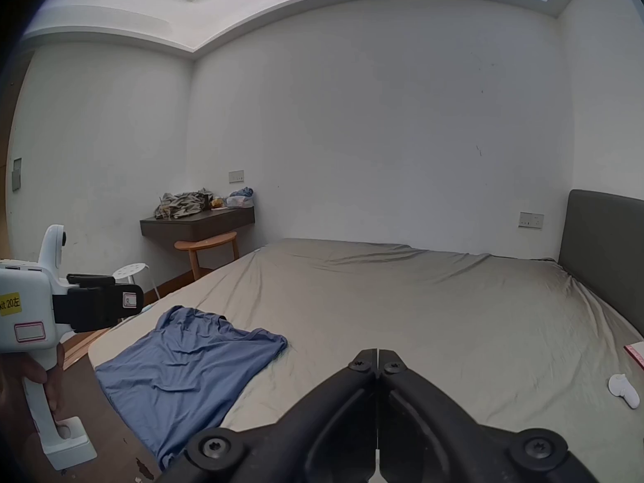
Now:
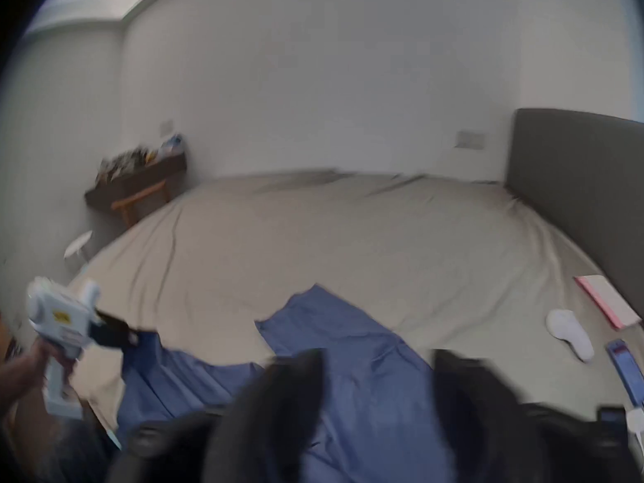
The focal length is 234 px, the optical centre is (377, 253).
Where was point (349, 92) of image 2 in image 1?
[425, 173]
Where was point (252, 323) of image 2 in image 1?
hidden
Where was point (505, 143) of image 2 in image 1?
[558, 222]
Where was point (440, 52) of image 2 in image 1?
[505, 138]
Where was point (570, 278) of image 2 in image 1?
[621, 347]
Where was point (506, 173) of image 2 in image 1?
[559, 251]
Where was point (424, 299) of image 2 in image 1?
[526, 376]
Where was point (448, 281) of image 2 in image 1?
[538, 360]
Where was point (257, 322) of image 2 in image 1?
hidden
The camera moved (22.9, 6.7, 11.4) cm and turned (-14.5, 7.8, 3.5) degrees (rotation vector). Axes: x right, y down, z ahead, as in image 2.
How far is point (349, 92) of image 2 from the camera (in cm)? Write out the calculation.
Match in image 1: (425, 173)
Lens distortion: too large to triangulate
Estimated depth ≈ 109.6 cm
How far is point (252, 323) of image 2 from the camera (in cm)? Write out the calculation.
Match in image 1: hidden, so can't triangulate
Estimated depth ≈ 38.4 cm
